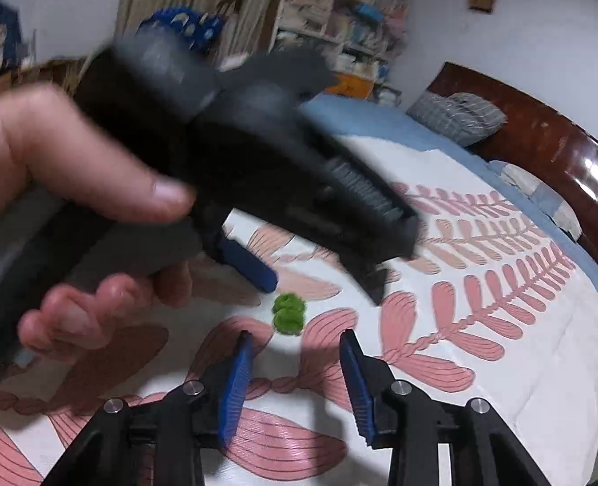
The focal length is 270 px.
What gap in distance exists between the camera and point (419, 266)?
10.97 inches

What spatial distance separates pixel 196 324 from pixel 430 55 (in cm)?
262.4

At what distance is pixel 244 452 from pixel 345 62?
8.346ft

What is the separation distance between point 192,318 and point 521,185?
1572 millimetres

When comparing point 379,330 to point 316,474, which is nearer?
point 316,474

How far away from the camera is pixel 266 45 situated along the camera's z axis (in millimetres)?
1697

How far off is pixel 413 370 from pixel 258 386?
4.55 inches

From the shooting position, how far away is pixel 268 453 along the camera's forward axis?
0.102m

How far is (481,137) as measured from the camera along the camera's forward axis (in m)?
1.345

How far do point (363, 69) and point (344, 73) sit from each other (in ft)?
1.088

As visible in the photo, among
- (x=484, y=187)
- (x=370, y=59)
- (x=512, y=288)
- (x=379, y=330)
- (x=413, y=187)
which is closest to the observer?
(x=379, y=330)

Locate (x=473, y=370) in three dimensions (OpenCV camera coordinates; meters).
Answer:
(0.150, 0.104, 0.179)

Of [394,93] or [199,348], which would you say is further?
[394,93]

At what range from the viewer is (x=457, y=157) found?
1.035m

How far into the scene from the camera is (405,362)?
0.177 metres

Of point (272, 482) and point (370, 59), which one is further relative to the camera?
point (370, 59)

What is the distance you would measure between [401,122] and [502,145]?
0.731 meters

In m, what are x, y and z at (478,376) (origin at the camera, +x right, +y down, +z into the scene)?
(0.153, 0.108, 0.173)

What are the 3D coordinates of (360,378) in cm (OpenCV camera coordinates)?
(2.3, 4.9, 8.9)

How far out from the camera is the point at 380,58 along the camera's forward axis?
6.752ft

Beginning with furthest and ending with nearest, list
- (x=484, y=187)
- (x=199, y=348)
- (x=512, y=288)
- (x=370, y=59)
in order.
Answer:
(x=370, y=59) > (x=484, y=187) > (x=512, y=288) > (x=199, y=348)

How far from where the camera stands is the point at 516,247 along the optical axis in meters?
0.430

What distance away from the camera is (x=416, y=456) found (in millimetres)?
48
